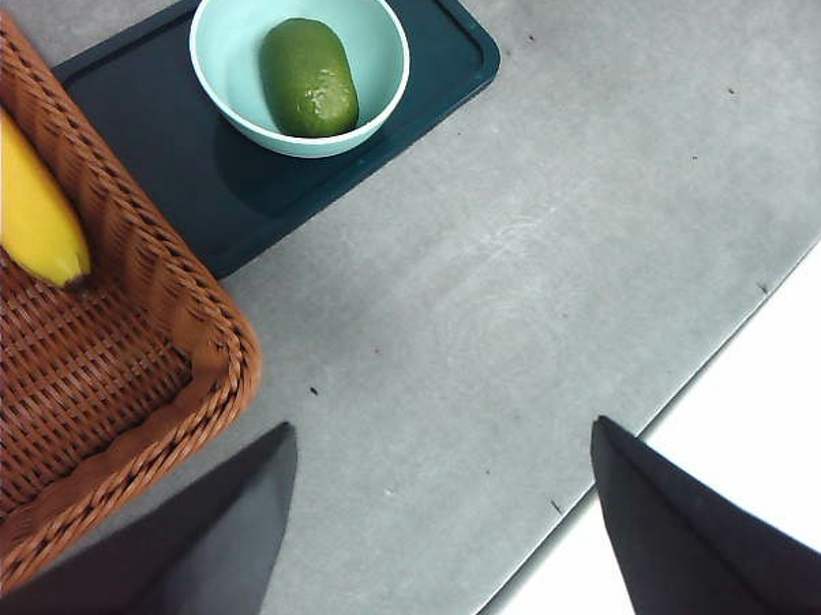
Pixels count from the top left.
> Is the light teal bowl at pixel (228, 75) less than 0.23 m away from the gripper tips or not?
nope
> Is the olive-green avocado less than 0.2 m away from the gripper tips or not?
nope
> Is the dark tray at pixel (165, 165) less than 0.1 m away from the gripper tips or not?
nope
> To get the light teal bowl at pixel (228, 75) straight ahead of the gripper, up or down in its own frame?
up
